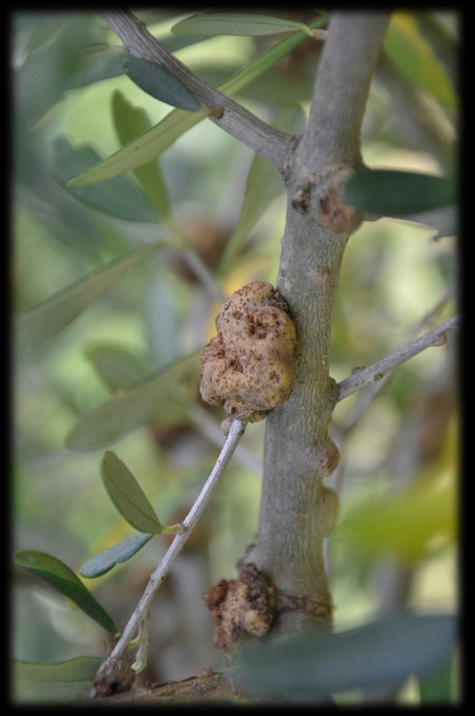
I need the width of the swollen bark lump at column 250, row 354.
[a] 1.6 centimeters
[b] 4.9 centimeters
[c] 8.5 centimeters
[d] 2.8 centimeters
[a] 1.6 centimeters
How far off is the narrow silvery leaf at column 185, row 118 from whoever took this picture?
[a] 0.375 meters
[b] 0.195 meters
[b] 0.195 meters
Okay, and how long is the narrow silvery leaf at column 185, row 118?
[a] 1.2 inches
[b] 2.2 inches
[b] 2.2 inches
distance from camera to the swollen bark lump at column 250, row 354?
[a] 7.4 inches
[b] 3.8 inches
[a] 7.4 inches
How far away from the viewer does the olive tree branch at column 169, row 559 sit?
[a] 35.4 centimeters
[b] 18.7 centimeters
[b] 18.7 centimeters
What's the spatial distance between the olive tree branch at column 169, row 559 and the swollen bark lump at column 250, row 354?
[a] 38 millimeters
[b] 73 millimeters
[a] 38 millimeters
